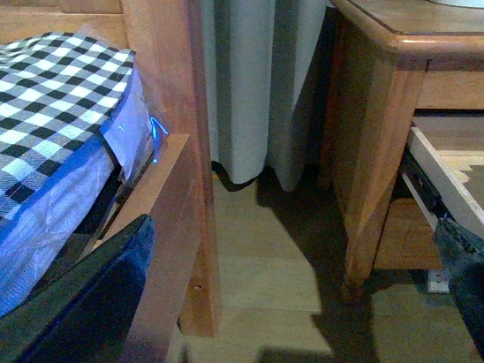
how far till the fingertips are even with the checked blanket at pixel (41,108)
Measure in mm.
146
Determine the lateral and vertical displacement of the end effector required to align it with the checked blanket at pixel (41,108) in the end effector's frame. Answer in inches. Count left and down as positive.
(6.2, 0.8)
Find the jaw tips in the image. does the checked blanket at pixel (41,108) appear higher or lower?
higher
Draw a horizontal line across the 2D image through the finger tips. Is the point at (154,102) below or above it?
above
